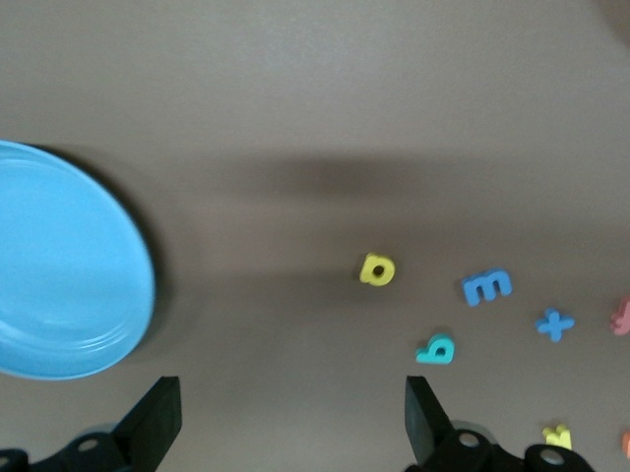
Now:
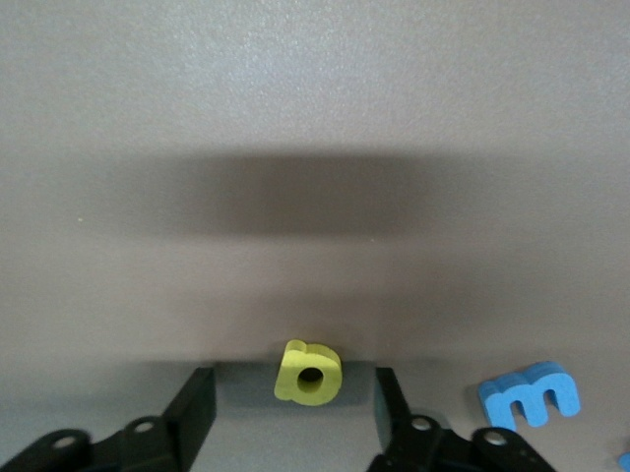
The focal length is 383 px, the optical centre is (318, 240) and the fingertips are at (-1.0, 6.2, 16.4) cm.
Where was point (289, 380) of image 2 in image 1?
[368, 272]
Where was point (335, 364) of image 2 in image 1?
[390, 264]
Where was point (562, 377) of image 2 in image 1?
[502, 273]
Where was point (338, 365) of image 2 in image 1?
[392, 264]
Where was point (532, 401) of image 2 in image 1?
[487, 286]
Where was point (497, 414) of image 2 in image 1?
[469, 293]
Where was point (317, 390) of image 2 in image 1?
[381, 277]
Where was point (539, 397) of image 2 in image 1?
[491, 284]
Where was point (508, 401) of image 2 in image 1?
[475, 286]
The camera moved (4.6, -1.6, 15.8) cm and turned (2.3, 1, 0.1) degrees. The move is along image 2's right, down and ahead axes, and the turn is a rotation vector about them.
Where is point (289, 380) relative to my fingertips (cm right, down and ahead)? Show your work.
Match in image 1: (368, 272)
Lens distortion: small
Corrected for the turn = (368, 272) rotated by (-2.3, -1, -0.1) degrees = (361, 287)
Parallax in y = 287 − 380 = -93 px
Pixels from centre = 287 − 240 = 47 px
Depth = (focal length × move down − pixels from centre × move ahead) / parallax = (383 × (-1.6) − 47 × 15.8) / (-93) = (-612.8 − 742.6) / (-93) = -1355.4 / (-93) = 14.6 cm
Right of the camera = (x − centre x) × depth / focal length = (289 − 318) × 14.6 / 383 = -1.1 cm
Down from the camera = (y − centre y) × depth / focal length = (380 − 240) × 14.6 / 383 = 5.3 cm
Offset = (right, down, depth) − fingertips = (-1.1, 5.3, 14.6) − (-1.0, 6.2, 16.4) = (-0.1, -0.9, -1.8) cm
Between the fingers? yes
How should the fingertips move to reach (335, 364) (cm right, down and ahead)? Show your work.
Match in image 1: (390, 264)
Lens distortion: small
Corrected for the turn = (390, 264) rotated by (-2.3, -1, -0.1) degrees = (383, 279)
Parallax in y = 279 − 364 = -85 px
Pixels from centre = 279 − 240 = 39 px
Depth = (focal length × move down − pixels from centre × move ahead) / parallax = (383 × (-1.6) − 39 × 15.8) / (-85) = (-612.8 − 616.2) / (-85) = -1229 / (-85) = 14.5 cm
Right of the camera = (x − centre x) × depth / focal length = (335 − 318) × 14.5 / 383 = 0.6 cm
Down from the camera = (y − centre y) × depth / focal length = (364 − 240) × 14.5 / 383 = 4.7 cm
Offset = (right, down, depth) − fingertips = (0.6, 4.7, 14.5) − (-1.0, 6.2, 16.4) = (1.6, -1.5, -1.9) cm
Between the fingers? maybe
